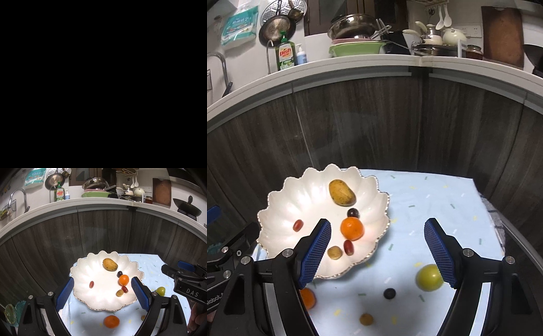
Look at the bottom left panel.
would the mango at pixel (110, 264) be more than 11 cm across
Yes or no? No.
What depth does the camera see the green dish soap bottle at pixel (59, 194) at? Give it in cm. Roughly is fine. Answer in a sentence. The green dish soap bottle at pixel (59, 194) sits about 51 cm away.
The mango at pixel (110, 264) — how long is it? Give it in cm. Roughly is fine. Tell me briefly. 8 cm.
